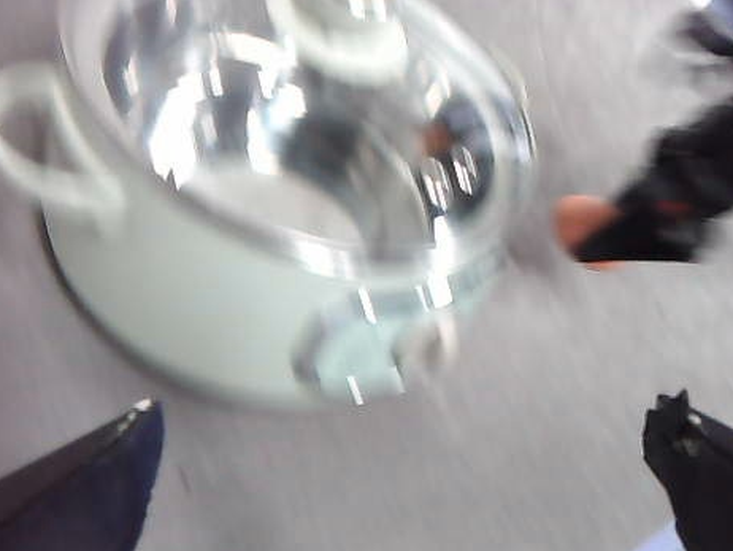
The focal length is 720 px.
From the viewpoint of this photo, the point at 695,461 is 11 centimetres away.
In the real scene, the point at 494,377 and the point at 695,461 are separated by 36 centimetres, point to point.
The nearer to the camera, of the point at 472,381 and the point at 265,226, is the point at 265,226.
